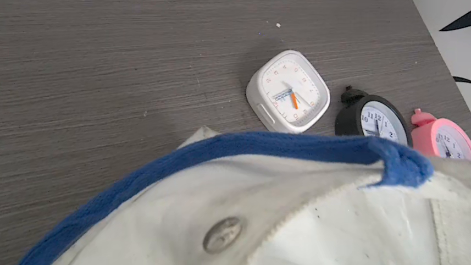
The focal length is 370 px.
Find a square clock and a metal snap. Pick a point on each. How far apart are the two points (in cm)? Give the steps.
Square clock: pixel (287, 92), depth: about 45.4 cm
Metal snap: pixel (220, 236), depth: about 10.3 cm
Offset across the image: about 11.0 cm
Depth offset = 45.4 - 10.3 = 35.1 cm
Straight-line distance = sqrt(offset across the image^2 + depth offset^2) = sqrt(11.0^2 + 35.1^2) = 36.8 cm
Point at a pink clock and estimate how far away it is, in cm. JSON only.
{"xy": [441, 139], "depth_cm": 55.7}
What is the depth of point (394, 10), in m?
0.73
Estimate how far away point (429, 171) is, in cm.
14.3
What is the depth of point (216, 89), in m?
0.46
